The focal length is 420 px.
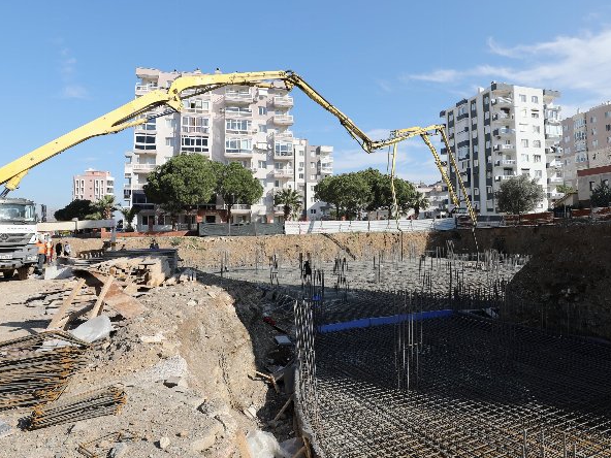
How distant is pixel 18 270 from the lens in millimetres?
15201

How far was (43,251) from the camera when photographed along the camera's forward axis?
16.3 metres

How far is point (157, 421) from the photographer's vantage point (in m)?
4.90

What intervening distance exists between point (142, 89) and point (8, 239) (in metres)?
35.0

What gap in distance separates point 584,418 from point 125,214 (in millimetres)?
44408

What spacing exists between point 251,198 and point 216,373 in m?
32.7

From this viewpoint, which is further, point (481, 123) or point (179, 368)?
point (481, 123)

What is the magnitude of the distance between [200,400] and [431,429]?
3.23 metres

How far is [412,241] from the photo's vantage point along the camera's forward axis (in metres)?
34.7

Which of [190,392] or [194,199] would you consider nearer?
[190,392]

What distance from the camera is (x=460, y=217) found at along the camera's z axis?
36.2m

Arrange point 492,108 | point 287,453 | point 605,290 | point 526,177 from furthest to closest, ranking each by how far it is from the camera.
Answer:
point 492,108, point 526,177, point 605,290, point 287,453

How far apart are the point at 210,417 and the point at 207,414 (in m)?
0.09

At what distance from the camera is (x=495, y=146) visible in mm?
51625

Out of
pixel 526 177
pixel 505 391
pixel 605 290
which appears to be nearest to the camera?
pixel 505 391

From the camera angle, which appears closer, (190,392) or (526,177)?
(190,392)

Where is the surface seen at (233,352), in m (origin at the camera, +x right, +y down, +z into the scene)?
(-1.60, 2.75, 9.37)

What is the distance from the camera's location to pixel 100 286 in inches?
367

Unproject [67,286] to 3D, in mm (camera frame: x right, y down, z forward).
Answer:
(-7013, 1684, 12271)

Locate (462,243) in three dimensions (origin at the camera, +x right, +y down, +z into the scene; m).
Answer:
(12.76, 1.20, 34.22)

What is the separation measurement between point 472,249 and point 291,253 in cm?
1427

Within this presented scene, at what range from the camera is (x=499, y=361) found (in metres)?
8.54

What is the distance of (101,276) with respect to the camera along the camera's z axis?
903 cm
